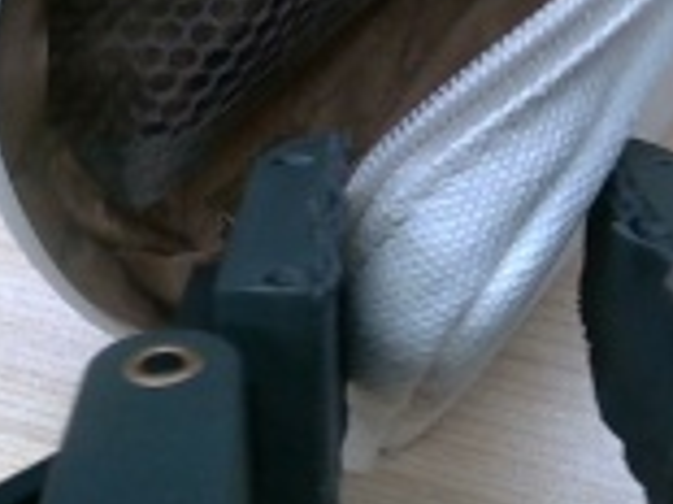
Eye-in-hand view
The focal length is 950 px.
Q1. As seen in the photo, which lies farther from the camera: the point at (475,97) or the point at (562,414)? Answer in a sentence.
A1. I'd go with the point at (562,414).

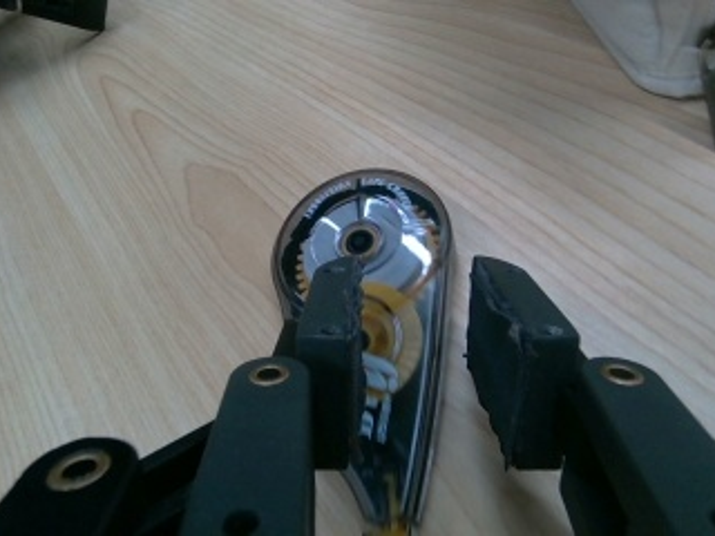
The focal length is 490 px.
Q2. As seen in the photo, which lies farther from the camera: the point at (340,347) or the point at (70,32)? Answer in a sentence.
A2. I'd go with the point at (70,32).

